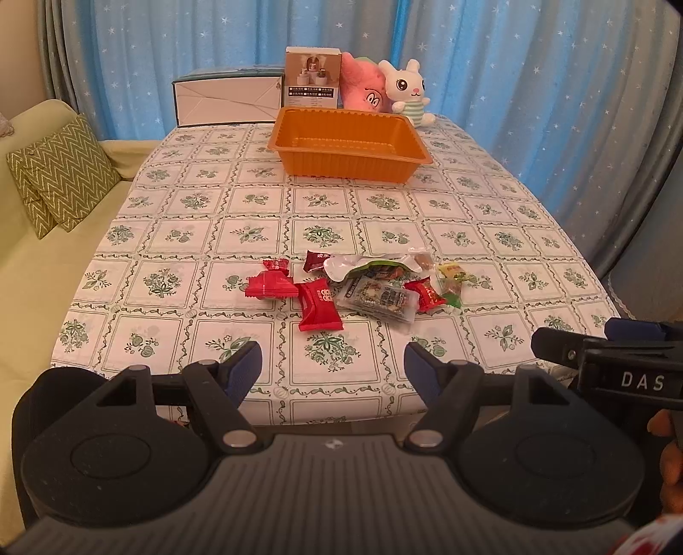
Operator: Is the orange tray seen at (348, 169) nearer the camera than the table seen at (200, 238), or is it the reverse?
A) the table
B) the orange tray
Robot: A
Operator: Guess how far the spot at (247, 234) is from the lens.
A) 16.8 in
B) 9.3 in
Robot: A
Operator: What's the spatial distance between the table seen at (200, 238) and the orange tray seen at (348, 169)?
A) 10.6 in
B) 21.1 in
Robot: A
